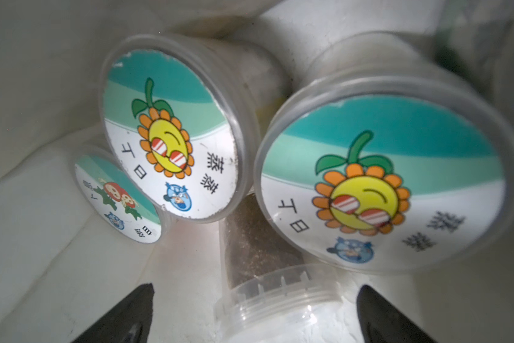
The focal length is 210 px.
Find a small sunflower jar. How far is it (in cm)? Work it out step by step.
Pixel: (390, 171)
Opposite edges: (286, 101), (492, 239)
Size in pixels = √((492 - 286)² + (239 - 101)²) = 248 px
True size ≈ 7.9 cm
Depth = focal length × true size / size in pixels = 210 × 7.9 / 248 = 6.7 cm
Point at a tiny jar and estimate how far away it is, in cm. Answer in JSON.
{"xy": [122, 205], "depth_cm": 14.6}
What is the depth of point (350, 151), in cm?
6.6
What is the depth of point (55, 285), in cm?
13.8
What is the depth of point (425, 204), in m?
0.067
